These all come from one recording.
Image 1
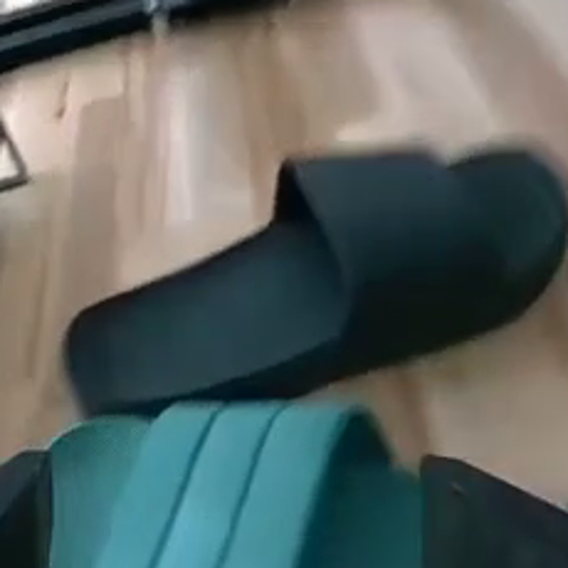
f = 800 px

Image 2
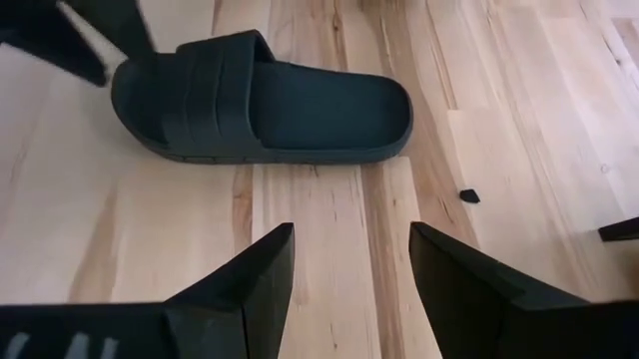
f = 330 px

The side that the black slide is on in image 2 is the left.
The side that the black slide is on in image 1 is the right.
